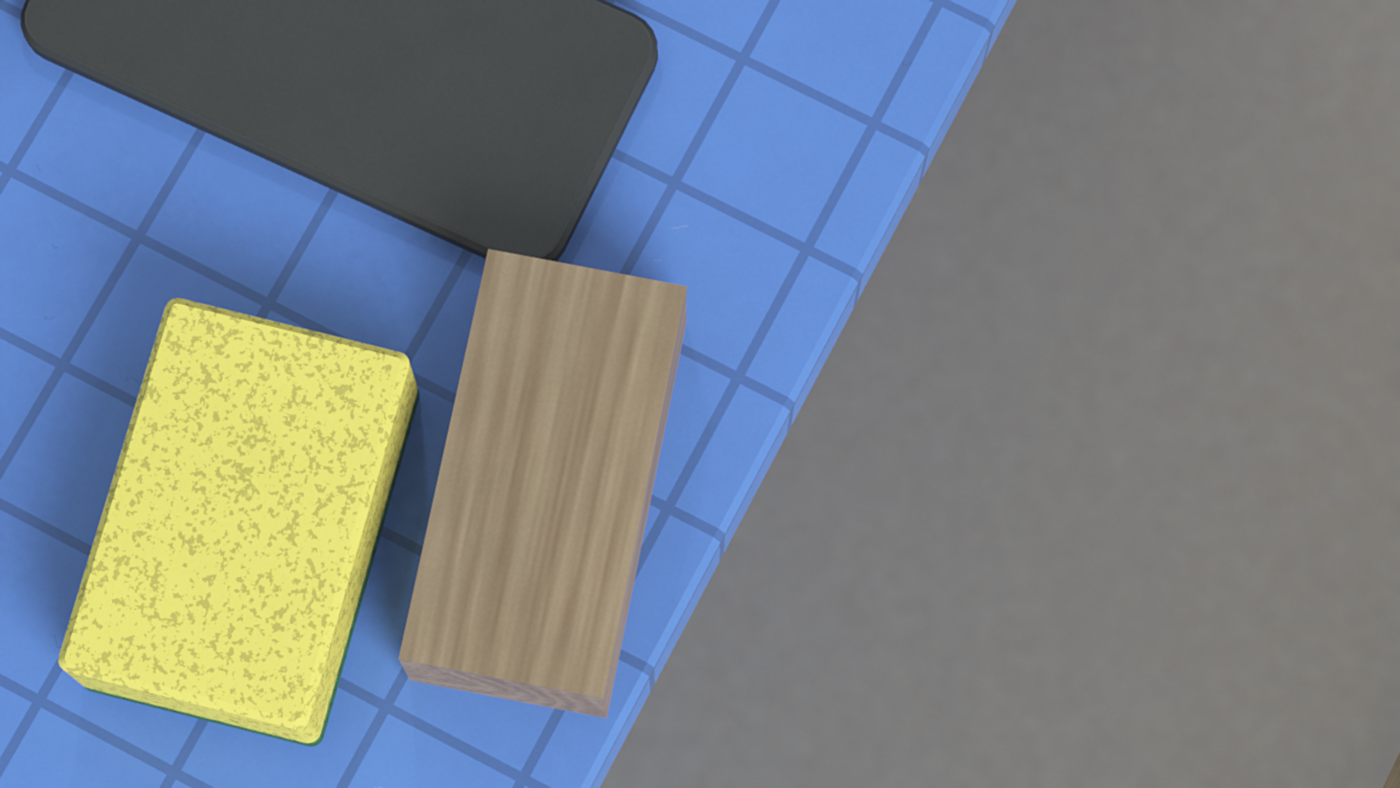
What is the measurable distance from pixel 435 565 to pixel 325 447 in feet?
0.132

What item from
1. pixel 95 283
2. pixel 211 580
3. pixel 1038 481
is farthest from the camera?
pixel 1038 481

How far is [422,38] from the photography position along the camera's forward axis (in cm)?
82.6

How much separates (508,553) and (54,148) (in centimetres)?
17.2

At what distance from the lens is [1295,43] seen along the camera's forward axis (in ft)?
5.916

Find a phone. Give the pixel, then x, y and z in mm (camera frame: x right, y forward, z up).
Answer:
(387, 96), at (-82, 822, 78)

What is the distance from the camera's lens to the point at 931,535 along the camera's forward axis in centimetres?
173.1

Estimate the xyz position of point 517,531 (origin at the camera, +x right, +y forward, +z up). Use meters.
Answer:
(-0.045, 0.768, -0.034)

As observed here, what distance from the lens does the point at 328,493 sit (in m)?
0.768

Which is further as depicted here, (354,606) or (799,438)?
(799,438)

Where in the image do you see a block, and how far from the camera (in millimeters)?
(545, 484), 770 millimeters

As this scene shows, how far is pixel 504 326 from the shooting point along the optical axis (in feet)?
2.560

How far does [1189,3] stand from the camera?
5.934 ft

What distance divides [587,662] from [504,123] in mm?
151

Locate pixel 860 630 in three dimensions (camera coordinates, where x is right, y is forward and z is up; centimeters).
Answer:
(8.8, 171.7, -13.0)

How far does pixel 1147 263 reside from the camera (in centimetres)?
177.0

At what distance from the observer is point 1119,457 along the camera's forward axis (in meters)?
1.742

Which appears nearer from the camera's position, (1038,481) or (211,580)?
(211,580)

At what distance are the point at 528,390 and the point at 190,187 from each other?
116 mm
